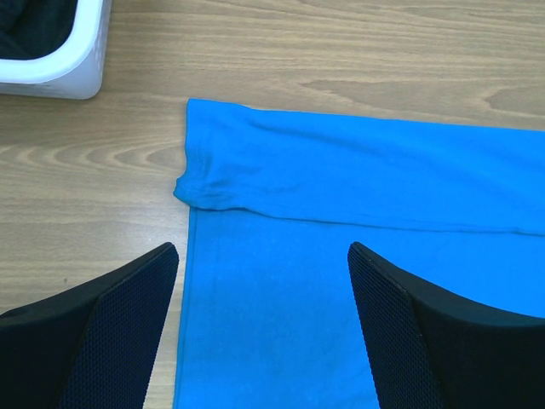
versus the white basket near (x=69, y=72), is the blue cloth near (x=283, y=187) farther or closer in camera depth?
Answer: farther
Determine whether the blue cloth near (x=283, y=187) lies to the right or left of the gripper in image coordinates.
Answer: right
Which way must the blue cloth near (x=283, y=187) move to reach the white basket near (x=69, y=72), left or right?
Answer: left
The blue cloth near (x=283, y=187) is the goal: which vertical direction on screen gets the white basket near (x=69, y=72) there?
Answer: down
